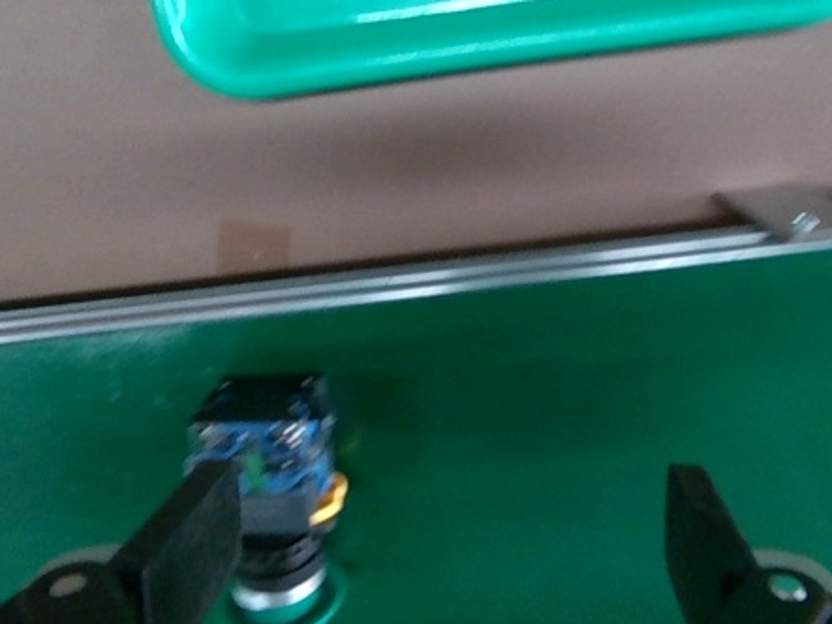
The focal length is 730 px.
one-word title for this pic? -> Pushbutton
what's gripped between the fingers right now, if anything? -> Nothing is gripped, the fingers are wide apart.
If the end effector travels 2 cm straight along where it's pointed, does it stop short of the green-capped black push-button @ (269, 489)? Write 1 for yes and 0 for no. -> 1
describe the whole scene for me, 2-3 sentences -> A push-button switch with a blue and black body, a yellow tab and a silver ring lies on a green surface, near the left gripper finger. A metal rail separates the green surface from a brownish one, where part of a glossy green tray is visible at the top. The image is a bit blurry.
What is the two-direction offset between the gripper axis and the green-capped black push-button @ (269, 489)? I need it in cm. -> Left by 5.8 cm and down by 2.4 cm.
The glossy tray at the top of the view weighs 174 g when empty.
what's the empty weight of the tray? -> The tray weighs 174 g empty.
